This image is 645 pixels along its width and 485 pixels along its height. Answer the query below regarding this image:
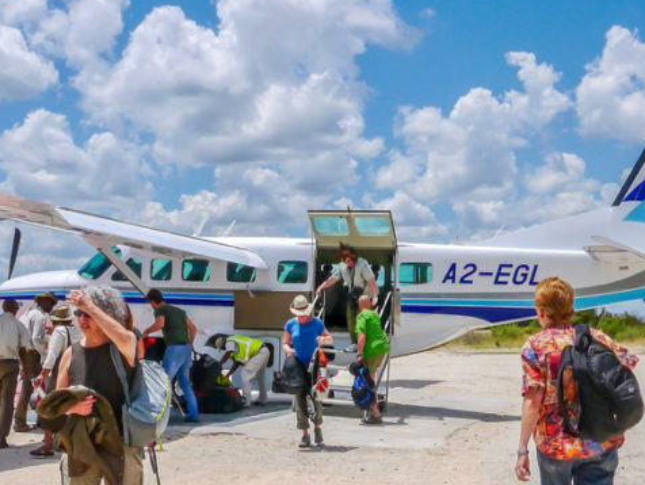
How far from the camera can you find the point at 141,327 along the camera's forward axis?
15284mm

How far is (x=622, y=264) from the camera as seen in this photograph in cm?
1720

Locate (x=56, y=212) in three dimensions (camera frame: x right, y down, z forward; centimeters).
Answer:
(-398, -44, 1336)

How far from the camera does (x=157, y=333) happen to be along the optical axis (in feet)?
35.3

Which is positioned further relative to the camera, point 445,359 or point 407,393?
point 445,359

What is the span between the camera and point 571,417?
449cm

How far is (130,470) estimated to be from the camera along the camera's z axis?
503cm

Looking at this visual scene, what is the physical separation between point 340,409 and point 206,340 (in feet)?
10.2

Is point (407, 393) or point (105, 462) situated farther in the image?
point (407, 393)

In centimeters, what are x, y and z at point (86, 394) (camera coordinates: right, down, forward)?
(-131, 85, 486)

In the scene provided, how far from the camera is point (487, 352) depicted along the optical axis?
34892 mm

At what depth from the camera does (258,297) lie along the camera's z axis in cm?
1633

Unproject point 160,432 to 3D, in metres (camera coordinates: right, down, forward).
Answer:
(-0.95, 1.12, 5.12)

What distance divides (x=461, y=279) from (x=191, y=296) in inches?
197

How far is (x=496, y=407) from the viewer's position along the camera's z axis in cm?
1488

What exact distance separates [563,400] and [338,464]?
526cm

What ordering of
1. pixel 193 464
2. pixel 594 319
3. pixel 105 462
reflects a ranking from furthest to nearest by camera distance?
pixel 594 319
pixel 193 464
pixel 105 462

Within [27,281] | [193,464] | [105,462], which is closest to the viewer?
[105,462]

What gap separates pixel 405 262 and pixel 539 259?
8.43 ft

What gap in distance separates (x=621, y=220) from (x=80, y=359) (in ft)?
49.1

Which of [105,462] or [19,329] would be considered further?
[19,329]

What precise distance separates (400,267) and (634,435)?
20.1 ft

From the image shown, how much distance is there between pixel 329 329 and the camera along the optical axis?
1565 centimetres
